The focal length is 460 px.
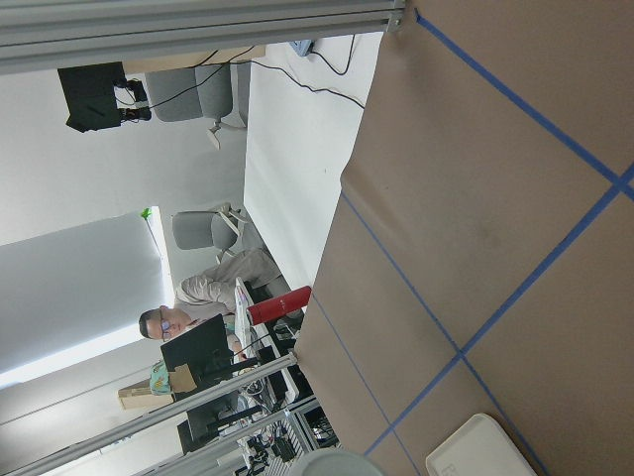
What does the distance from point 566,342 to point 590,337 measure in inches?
1.43

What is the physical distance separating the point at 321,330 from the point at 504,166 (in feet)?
2.712

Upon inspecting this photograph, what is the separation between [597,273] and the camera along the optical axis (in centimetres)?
50.6

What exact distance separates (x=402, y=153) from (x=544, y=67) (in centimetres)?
27.6

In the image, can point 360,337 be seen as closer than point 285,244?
Yes

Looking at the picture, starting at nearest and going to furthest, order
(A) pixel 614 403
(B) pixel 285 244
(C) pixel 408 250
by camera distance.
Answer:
1. (A) pixel 614 403
2. (C) pixel 408 250
3. (B) pixel 285 244

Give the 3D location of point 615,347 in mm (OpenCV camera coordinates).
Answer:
(333, 124, 511)

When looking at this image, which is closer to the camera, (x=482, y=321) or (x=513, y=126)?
(x=513, y=126)

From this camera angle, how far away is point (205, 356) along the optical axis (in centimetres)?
228.5

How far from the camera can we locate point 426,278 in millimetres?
783

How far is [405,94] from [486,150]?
0.171 meters

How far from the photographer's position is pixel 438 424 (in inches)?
34.94

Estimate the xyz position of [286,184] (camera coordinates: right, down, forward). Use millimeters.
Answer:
(-101, -165, 1466)

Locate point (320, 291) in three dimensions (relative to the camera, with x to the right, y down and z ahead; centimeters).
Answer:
(0.6, 14.4, 121.2)

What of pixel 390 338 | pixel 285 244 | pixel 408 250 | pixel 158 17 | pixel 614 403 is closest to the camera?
pixel 158 17

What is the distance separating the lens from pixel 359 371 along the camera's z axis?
3.752 ft

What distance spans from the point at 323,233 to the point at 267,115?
426mm

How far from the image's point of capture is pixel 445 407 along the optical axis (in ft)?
2.782

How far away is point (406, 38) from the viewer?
0.659 metres

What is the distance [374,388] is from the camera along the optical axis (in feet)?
3.581

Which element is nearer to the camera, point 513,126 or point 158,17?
point 158,17

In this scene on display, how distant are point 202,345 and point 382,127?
5.855 ft

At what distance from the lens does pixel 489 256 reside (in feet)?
2.103
